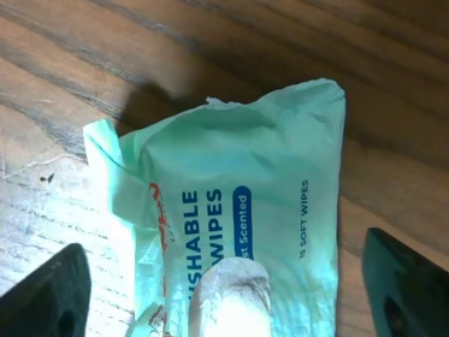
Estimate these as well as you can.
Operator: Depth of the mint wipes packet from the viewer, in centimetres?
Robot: 11.4 cm.
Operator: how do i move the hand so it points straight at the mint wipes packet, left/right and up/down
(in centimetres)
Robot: Right: 0.2 cm / up: 1.1 cm.
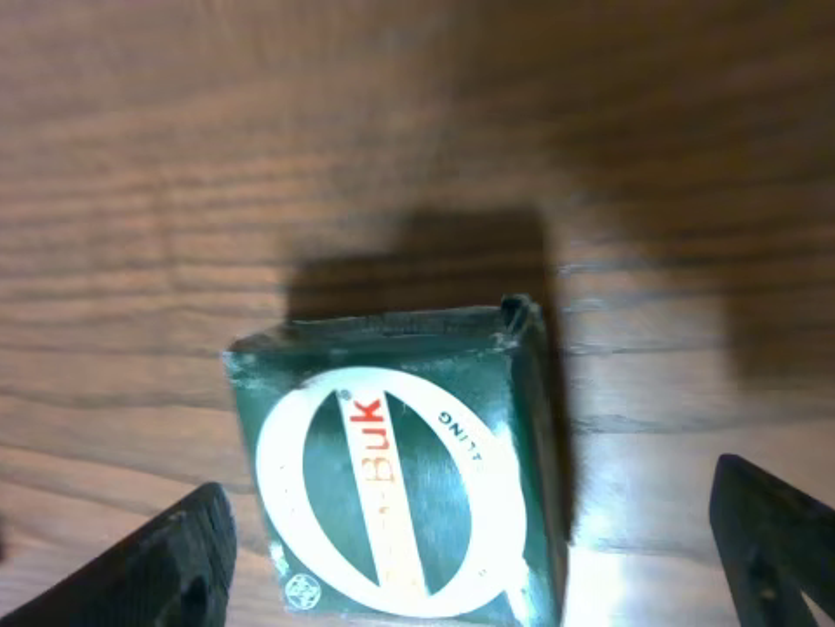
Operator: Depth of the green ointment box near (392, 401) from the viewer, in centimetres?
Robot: 10.2 cm.
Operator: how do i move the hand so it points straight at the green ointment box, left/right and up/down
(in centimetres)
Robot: Left: 1.1 cm / up: 1.4 cm.
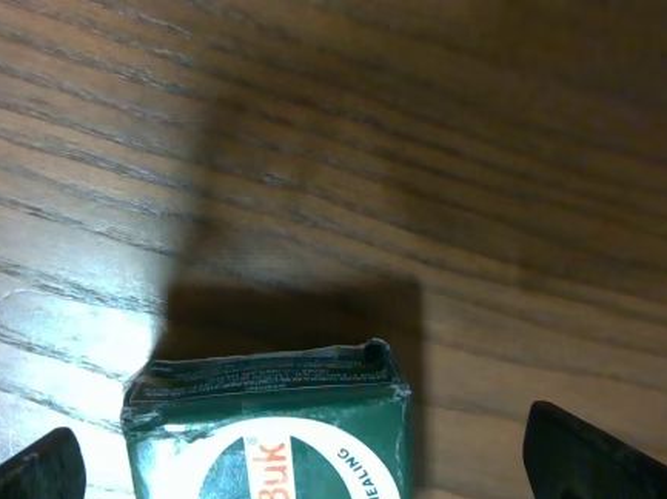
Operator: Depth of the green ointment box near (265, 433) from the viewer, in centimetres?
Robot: 10.3 cm.
